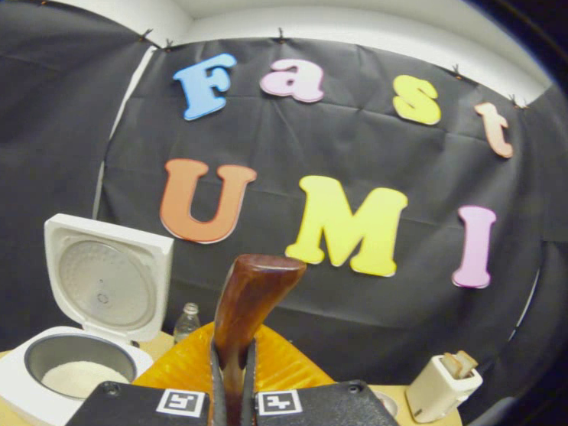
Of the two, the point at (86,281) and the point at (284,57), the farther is the point at (284,57).
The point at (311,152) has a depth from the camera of 79.3 centimetres.
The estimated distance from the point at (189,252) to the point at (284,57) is 98.0 centimetres.
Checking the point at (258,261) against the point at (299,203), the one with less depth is the point at (258,261).
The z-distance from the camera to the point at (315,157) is 78.9 centimetres.
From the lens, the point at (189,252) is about 74.4 centimetres away.
